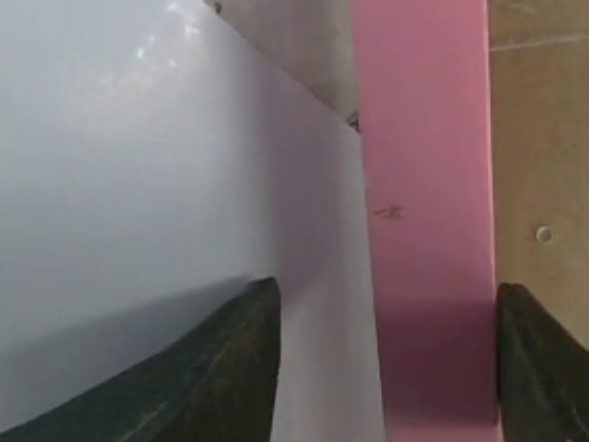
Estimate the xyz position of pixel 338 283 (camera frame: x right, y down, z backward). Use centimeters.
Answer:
(0.9, 1.2, -16.5)

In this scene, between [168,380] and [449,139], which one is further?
[449,139]

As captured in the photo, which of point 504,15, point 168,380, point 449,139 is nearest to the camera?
point 168,380

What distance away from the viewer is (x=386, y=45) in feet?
0.39

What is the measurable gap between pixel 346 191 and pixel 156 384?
0.229 ft

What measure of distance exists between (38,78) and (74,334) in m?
0.04

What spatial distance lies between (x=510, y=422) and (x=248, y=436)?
38mm

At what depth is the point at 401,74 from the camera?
120 mm

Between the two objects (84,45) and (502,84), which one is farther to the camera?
(502,84)

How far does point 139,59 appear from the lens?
131mm

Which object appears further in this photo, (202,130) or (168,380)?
(202,130)

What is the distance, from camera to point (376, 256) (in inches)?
5.13

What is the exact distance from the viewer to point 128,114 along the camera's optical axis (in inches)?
5.19

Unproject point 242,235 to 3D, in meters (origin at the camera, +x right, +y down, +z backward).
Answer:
(-0.009, 0.003, -0.149)

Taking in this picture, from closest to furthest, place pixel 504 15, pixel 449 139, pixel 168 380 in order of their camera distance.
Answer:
pixel 168 380, pixel 449 139, pixel 504 15

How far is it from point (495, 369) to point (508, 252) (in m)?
0.05

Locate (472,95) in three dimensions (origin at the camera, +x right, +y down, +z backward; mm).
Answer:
(26, -19, -118)

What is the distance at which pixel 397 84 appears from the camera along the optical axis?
0.395 ft

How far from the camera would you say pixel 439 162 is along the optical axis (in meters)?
0.12

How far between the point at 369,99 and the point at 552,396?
5.3cm

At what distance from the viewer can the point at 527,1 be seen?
16.2cm

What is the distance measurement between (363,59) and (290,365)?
6.9 cm

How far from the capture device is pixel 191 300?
0.15 m
